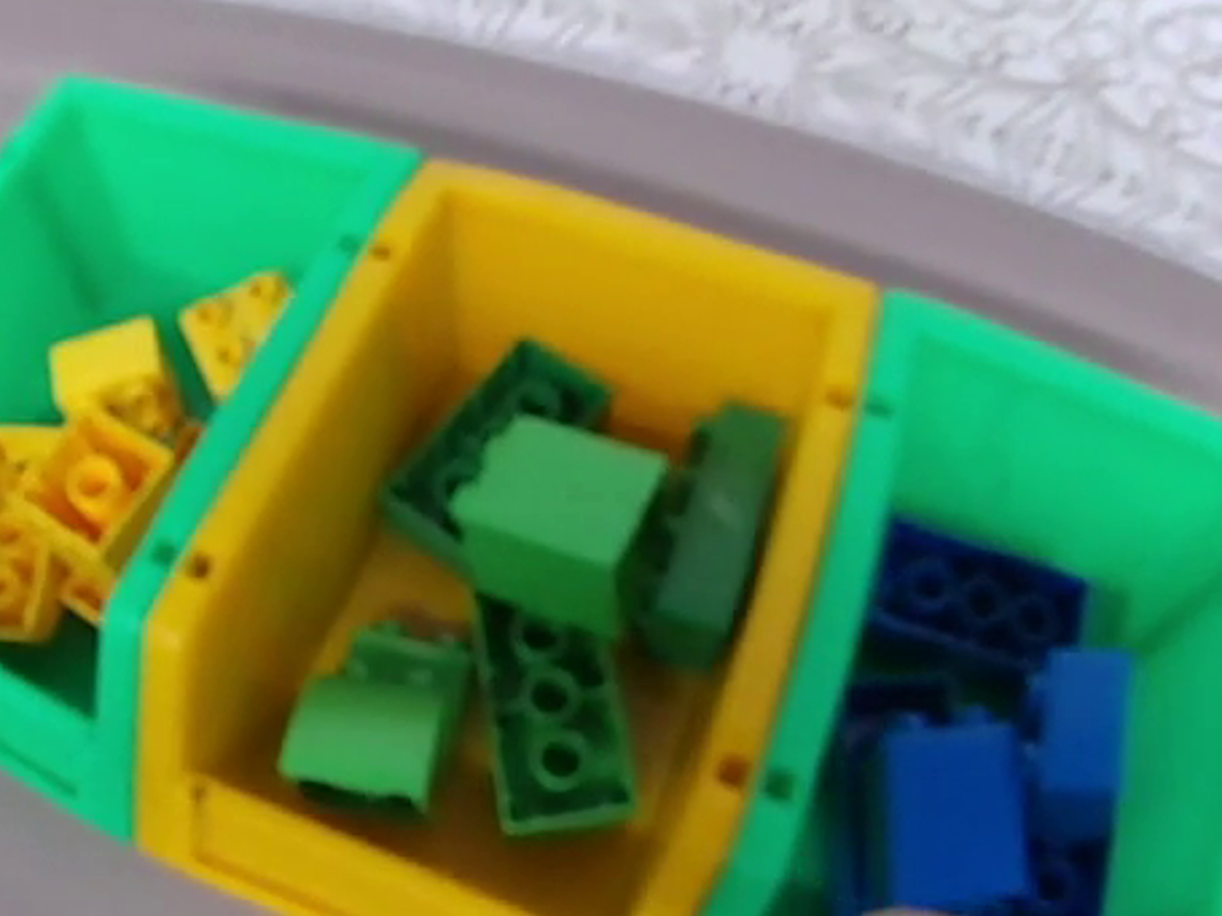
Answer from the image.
In image terms, the vertical direction the small green brick at (554,509) must move to reach the small blue brick at (1083,686) is down.
In the image, the small blue brick at (1083,686) is, relative to the small green brick at (554,509), on the right.
To be in the horizontal centre of the wrist-camera image, the yellow lego at (1,570) would need to be nudged to the right.
